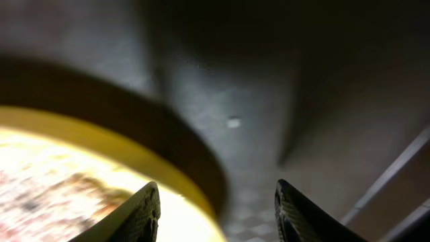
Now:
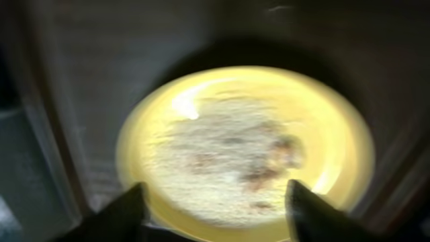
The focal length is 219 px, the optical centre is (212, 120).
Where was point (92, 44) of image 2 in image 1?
out of view
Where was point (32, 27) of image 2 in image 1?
out of view
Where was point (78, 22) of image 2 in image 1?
out of view
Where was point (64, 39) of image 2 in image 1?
out of view
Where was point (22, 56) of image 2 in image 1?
out of view
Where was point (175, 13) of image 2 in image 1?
out of view
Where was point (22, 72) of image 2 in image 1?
out of view
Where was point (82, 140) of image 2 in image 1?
out of view
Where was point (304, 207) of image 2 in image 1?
on the gripper
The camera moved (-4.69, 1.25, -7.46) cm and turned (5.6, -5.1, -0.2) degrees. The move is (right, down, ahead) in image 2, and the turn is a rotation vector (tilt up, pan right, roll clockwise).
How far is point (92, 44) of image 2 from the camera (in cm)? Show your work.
Same point in image 1: out of view, so can't triangulate
Depth by eye ≈ 15.1 cm
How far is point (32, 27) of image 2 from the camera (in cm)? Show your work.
Same point in image 1: out of view, so can't triangulate
Depth by eye ≈ 14.8 cm
